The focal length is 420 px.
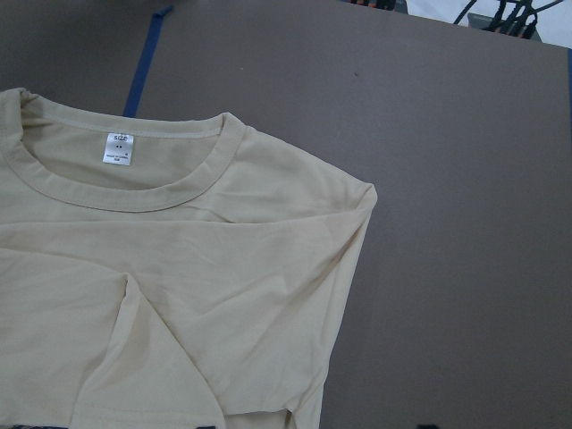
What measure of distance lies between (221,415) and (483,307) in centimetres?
21.5

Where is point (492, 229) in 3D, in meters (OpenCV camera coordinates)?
(0.174, 0.010, 0.350)

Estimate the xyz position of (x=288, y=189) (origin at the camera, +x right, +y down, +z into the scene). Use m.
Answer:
(0.001, -0.023, 0.340)

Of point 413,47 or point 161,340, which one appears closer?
point 161,340

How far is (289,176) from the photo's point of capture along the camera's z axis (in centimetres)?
34.3

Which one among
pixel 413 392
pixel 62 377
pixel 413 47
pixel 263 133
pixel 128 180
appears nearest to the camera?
pixel 62 377

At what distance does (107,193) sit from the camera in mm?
323

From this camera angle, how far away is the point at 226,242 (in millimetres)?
322

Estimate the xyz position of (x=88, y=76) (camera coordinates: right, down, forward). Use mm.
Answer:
(-166, -118, 349)

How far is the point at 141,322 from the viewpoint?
299mm

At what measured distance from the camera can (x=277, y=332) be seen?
308 millimetres

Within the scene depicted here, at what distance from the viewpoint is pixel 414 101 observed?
14.86 inches

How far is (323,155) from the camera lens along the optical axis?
0.353 metres

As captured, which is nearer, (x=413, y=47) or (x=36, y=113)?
(x=36, y=113)

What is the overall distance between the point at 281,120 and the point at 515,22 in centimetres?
34.5

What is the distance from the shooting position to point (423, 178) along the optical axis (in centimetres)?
35.7

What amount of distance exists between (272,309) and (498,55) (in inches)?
12.83

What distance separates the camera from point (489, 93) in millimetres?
389

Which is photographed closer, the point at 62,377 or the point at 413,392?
the point at 62,377

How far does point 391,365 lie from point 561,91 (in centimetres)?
31.1

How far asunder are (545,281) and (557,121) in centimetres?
15.5

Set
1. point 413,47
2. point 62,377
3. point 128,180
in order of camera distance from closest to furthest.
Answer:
point 62,377
point 128,180
point 413,47

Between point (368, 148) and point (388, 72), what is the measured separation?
3.19 inches
